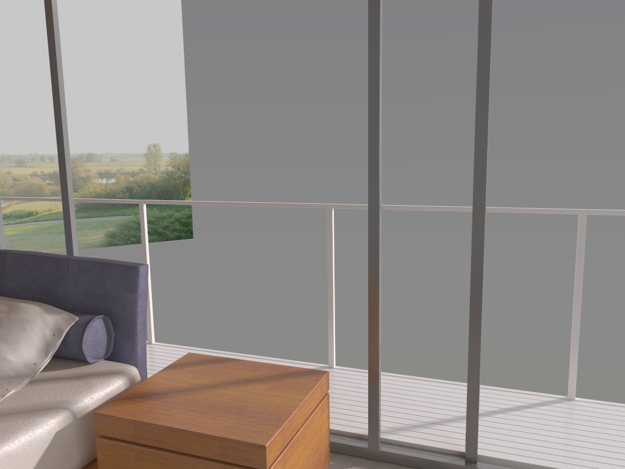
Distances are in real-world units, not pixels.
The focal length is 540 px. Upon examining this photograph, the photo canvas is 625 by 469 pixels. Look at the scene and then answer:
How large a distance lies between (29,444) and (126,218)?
2123 cm

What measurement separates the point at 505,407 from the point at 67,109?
20.9m

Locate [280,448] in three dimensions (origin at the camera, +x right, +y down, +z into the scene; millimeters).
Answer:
(-98, 654, 1654)

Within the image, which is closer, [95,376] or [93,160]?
[95,376]

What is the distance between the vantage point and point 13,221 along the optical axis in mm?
19804

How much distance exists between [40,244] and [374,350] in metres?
20.8

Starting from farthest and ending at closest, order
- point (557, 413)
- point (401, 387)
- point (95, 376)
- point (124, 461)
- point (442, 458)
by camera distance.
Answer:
point (401, 387) → point (557, 413) → point (442, 458) → point (95, 376) → point (124, 461)

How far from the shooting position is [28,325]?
2.12m

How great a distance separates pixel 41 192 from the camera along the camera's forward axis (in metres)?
20.1

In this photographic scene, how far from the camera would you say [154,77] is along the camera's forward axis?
21.6 metres

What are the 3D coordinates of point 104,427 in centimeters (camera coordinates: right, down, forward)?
(-68, 63, 177)

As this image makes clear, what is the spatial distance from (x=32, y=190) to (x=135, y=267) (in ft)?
66.4

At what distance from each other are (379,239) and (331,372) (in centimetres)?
127

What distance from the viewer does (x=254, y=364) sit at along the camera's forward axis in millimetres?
2146

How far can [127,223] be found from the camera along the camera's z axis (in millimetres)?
21816

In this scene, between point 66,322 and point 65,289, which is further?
point 65,289

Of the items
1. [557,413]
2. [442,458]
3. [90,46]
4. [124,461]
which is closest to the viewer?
[124,461]

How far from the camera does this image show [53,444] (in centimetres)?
174

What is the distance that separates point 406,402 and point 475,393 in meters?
0.64

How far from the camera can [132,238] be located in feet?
72.2

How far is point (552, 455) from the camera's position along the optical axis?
235cm

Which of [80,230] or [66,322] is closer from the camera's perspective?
[66,322]

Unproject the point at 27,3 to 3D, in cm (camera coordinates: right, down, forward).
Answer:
(-1008, -818, 1916)
